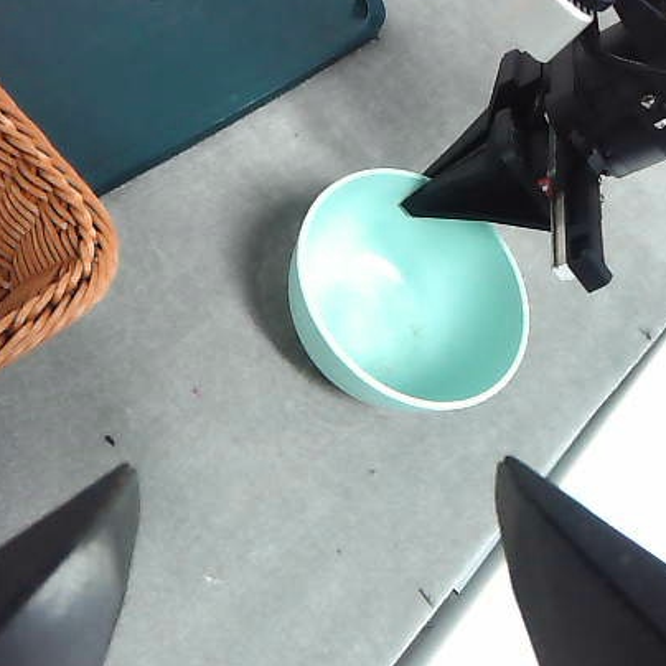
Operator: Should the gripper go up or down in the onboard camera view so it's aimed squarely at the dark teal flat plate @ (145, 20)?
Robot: up
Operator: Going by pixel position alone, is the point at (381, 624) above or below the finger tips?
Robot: below
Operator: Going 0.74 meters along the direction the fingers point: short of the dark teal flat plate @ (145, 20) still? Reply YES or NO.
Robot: NO
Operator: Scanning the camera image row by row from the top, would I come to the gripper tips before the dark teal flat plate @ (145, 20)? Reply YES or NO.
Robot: NO
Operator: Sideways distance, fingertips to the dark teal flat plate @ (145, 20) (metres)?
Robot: left: 0.096
